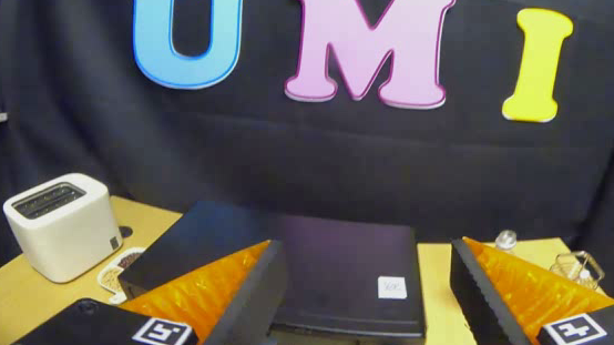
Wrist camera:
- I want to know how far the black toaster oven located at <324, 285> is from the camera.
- About 0.388 meters.
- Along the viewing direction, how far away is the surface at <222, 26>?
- About 0.681 meters.
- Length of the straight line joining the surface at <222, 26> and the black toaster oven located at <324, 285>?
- About 0.597 meters.
